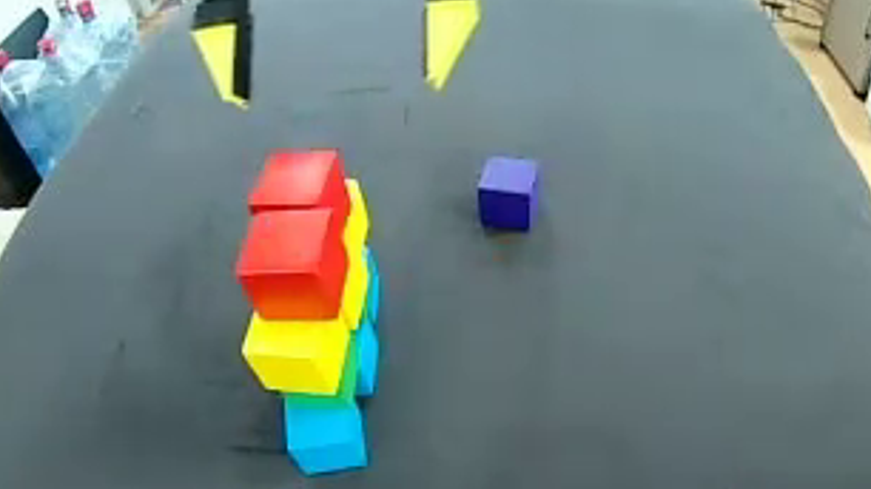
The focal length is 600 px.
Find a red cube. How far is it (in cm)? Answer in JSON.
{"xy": [294, 257], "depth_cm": 19.5}
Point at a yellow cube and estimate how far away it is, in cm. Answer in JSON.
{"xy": [294, 356], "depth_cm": 20.6}
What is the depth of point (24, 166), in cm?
153.2
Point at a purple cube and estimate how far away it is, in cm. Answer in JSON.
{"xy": [510, 183], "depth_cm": 33.9}
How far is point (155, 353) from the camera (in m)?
0.313
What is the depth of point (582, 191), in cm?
37.5
